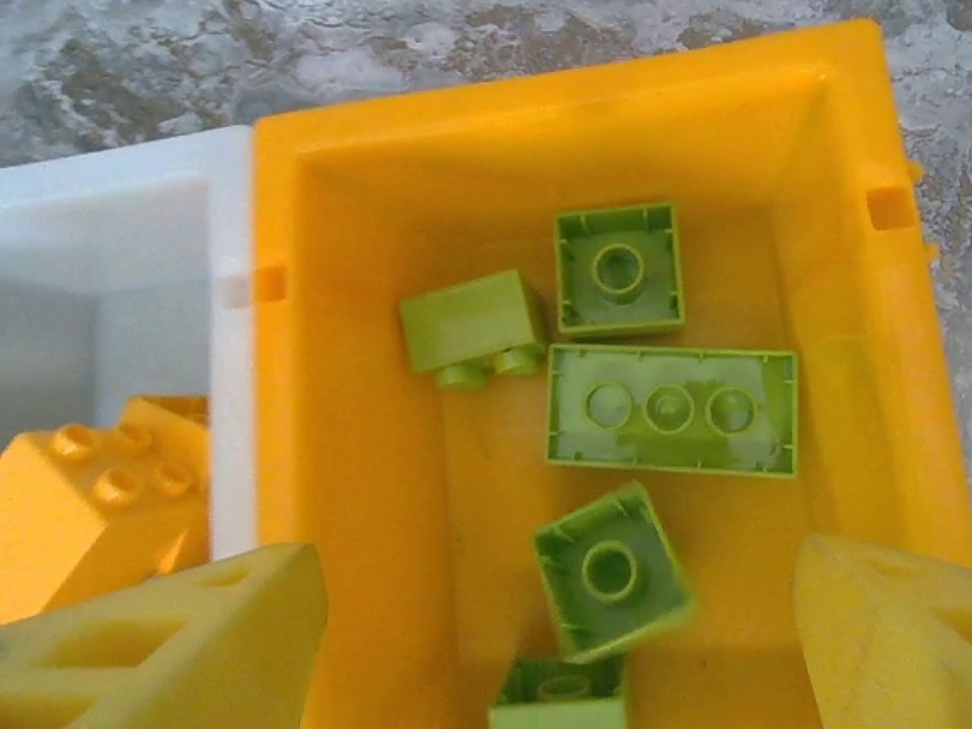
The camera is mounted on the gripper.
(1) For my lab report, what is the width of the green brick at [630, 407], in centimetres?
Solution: 3.1 cm or so.
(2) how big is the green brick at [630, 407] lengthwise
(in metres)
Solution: My estimate is 0.062 m.
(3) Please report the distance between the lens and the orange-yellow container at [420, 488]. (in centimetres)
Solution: 17.2 cm or so.
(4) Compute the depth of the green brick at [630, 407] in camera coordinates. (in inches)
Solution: It's 6.8 in away.
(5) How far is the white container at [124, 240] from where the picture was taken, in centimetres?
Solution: It's roughly 16.9 cm from the lens.
